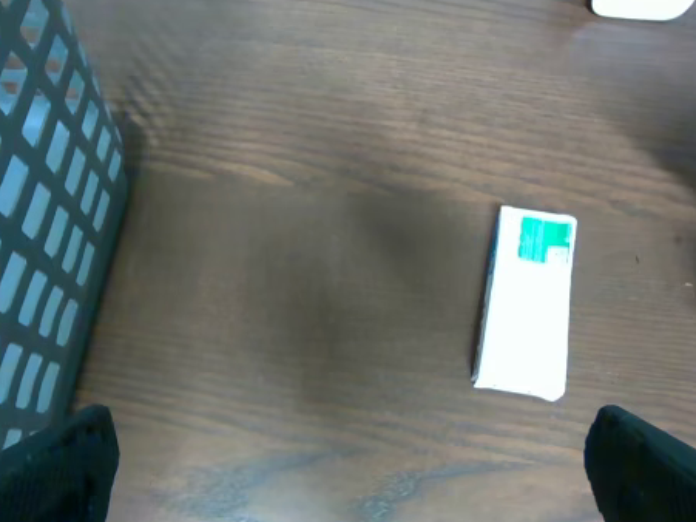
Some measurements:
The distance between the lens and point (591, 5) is 44.4 centimetres.
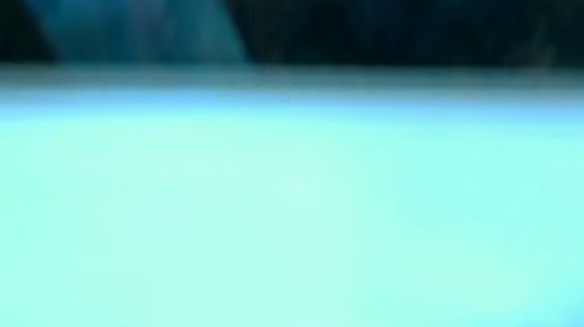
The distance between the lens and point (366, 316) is 61.4 centimetres.
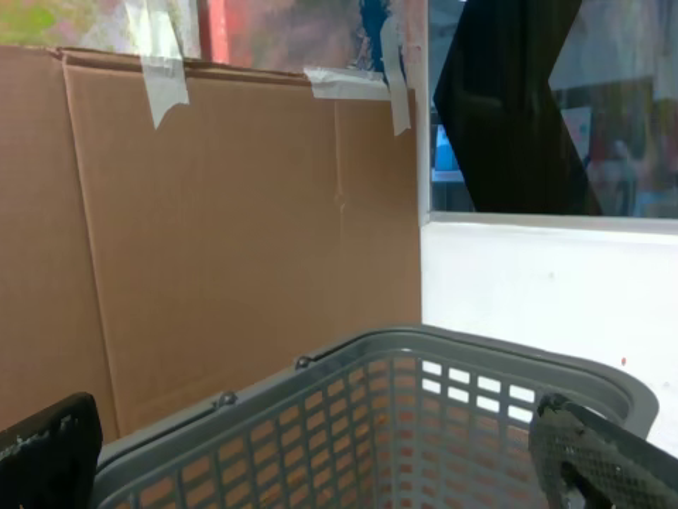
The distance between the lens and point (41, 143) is 38.7 centimetres.
